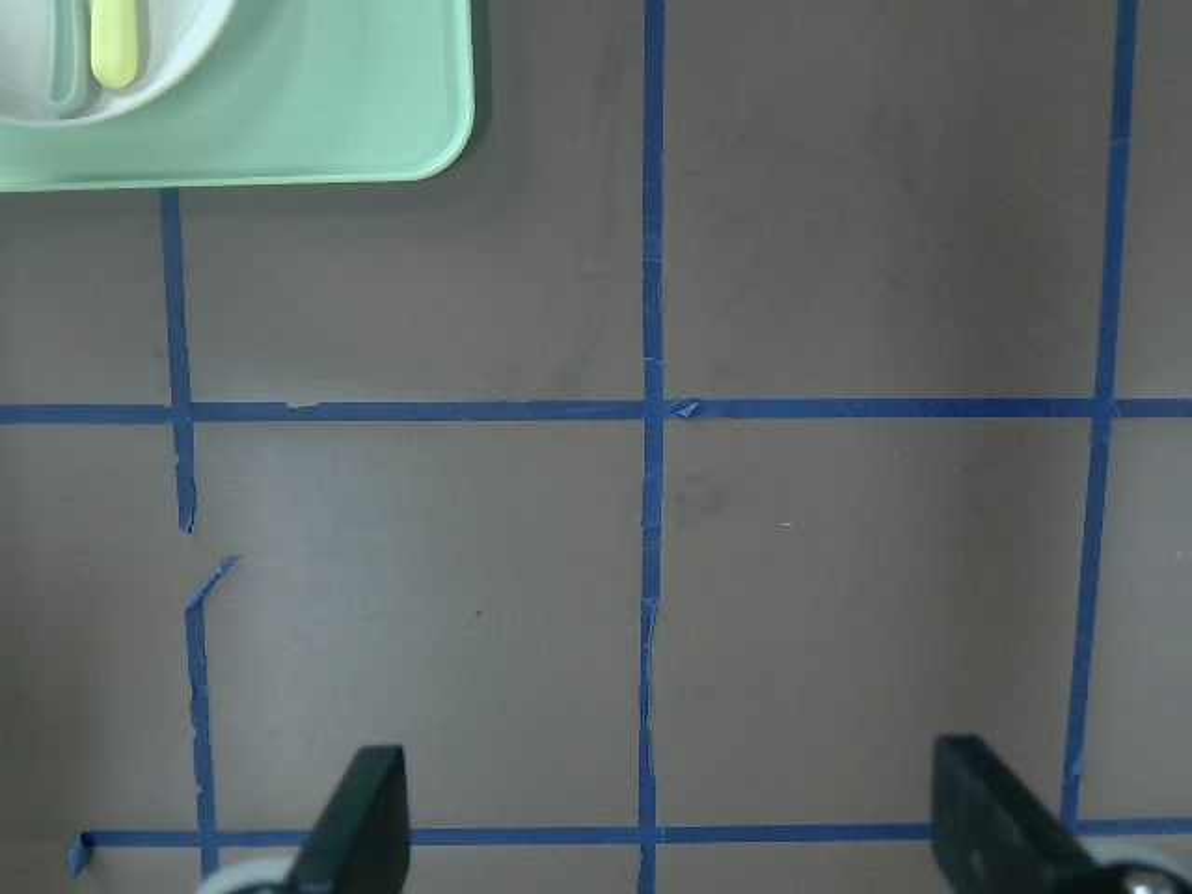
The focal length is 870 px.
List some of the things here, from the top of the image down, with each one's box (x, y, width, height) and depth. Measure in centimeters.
- light green tray: [0, 0, 473, 192], 42.4 cm
- white bowl: [0, 0, 235, 127], 42.0 cm
- pale green handled utensil: [91, 0, 49, 89], 40.8 cm
- pale green handled utensil: [48, 0, 41, 117], 41.8 cm

